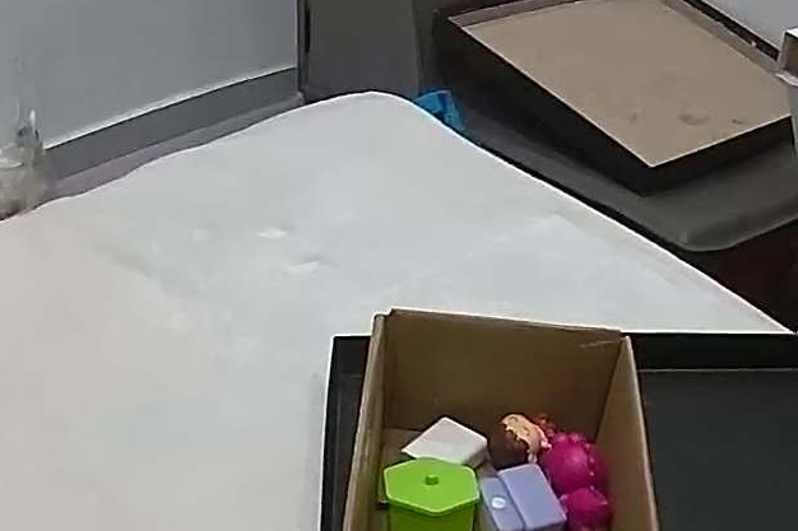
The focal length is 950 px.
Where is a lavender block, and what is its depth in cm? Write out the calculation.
Pixel: (522, 515)
Edge pixels: (478, 514), (564, 514)
Size in pixels = 564 - 478 = 86 px
Real size ≈ 4.8 cm
Depth = focal length * real size / size in pixels = 950 * 4.8 / 86 = 53.0 cm
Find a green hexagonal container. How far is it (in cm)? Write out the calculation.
Pixel: (432, 515)
Edge pixels: (384, 518), (474, 518)
Size in pixels = 474 - 384 = 90 px
Real size ≈ 4.9 cm
Depth = focal length * real size / size in pixels = 950 * 4.9 / 90 = 51.7 cm
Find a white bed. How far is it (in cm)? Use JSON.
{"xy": [31, 429], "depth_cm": 60.3}
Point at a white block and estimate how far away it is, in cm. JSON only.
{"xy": [445, 445], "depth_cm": 57.9}
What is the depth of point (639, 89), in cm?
106.1
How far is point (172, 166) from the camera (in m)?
0.879
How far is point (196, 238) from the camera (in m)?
0.790
